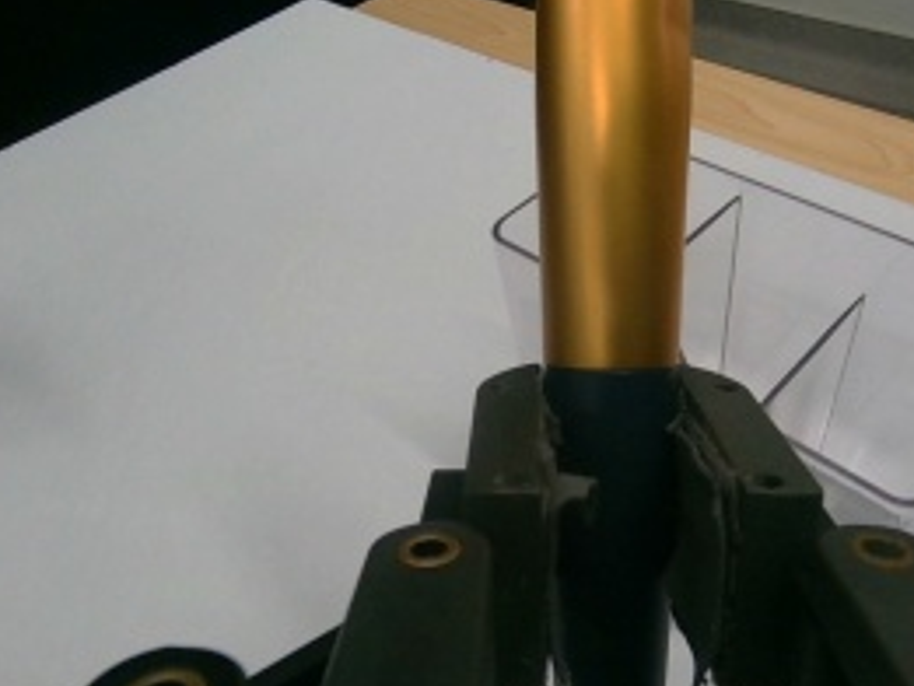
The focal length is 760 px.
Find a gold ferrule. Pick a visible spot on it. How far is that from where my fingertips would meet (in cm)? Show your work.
Where the fingertips would meet: pixel (594, 442), depth: about 11.2 cm
Gold ferrule: pixel (611, 22), depth: about 7.9 cm
Ahead = object depth - fingertip depth = 7.9 - 11.2 = -3.3 cm
Right of the fingertips: about -0.1 cm
Down from the fingertips: about -4.6 cm
Straight-line distance = sqrt(ahead^2 + right^2 + down^2) = sqrt((-3.3)^2 + (-0.1)^2 + (-4.6)^2) = 5.7 cm
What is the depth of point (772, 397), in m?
0.188
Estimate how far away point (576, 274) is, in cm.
8.9
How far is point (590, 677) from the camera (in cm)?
10.0
